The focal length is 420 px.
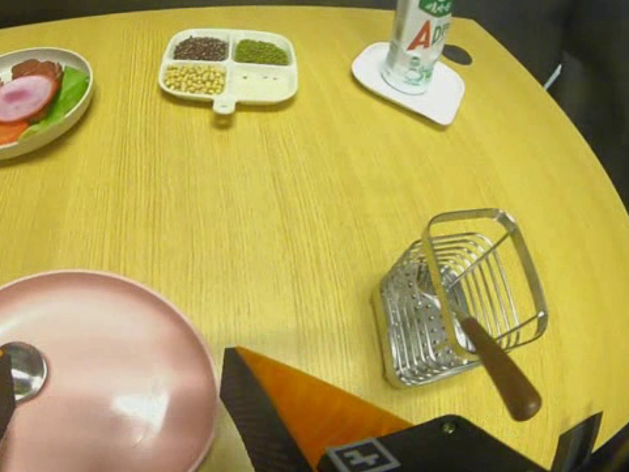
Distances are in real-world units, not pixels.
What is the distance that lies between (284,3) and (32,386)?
705 mm

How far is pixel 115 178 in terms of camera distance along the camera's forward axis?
35.2cm

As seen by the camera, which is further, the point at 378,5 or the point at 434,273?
the point at 378,5

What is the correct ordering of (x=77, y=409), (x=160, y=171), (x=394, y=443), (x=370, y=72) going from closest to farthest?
1. (x=394, y=443)
2. (x=77, y=409)
3. (x=160, y=171)
4. (x=370, y=72)

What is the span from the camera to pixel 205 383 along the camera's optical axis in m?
0.25

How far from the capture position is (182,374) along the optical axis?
25.7cm

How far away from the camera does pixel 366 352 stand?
1.016ft

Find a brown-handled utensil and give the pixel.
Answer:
(483,335)

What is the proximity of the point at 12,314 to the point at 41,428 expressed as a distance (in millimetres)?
102

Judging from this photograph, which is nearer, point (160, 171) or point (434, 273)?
point (434, 273)

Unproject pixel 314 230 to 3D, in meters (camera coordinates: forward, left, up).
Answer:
(0.363, 0.000, 0.005)

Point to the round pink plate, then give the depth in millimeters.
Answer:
[110,412], 233 millimeters

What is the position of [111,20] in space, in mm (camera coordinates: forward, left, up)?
(532, 293, 399)

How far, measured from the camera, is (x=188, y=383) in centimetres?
25.4

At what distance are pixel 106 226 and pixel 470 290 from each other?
0.32 m

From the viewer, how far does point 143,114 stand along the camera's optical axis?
16.13 inches

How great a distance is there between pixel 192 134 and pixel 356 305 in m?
0.25

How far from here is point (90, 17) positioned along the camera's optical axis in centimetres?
53.1

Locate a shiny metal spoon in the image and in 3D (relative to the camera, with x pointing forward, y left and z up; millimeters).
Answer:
(25,369), at (225, 182, -114)

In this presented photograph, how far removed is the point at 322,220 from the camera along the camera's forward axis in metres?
0.37
